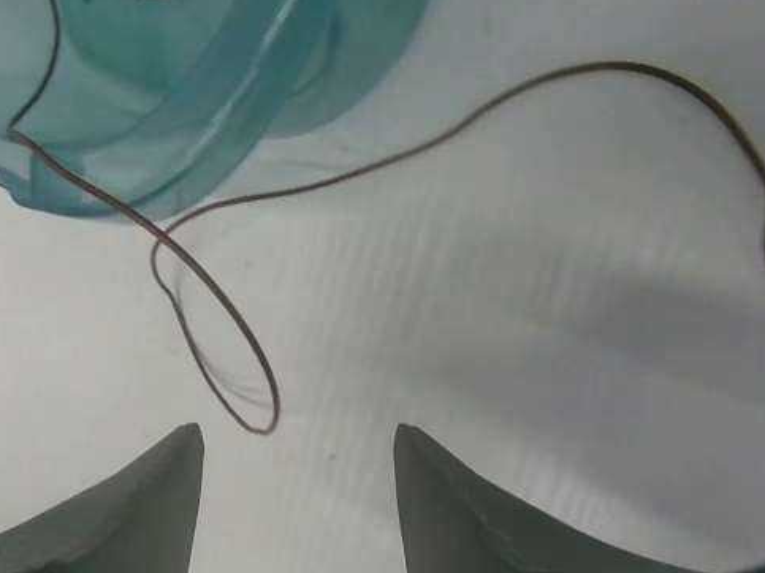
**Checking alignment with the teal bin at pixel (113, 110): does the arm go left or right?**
Left

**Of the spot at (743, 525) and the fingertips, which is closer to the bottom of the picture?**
The spot at (743, 525)

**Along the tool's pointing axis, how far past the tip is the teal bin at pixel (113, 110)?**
Roughly 17.1 centimeters

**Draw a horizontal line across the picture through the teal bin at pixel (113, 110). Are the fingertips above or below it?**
Below

